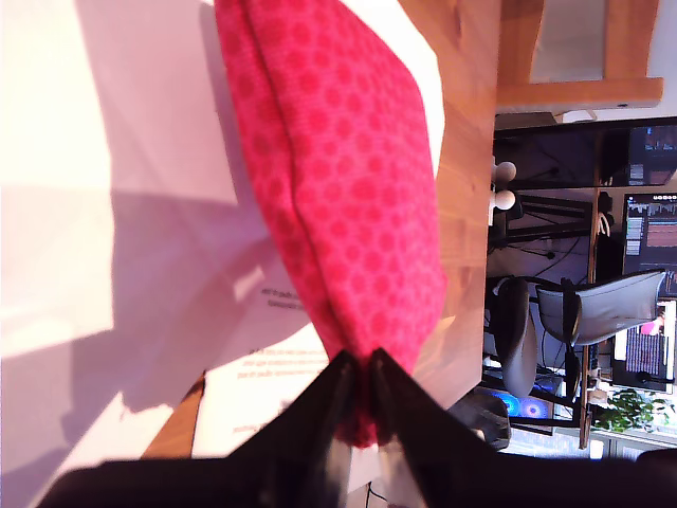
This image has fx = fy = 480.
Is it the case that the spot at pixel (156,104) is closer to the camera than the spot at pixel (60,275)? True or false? false
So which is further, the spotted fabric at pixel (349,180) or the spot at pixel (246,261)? spot at pixel (246,261)
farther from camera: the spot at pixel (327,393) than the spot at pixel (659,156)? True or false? false
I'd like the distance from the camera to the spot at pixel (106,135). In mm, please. 138
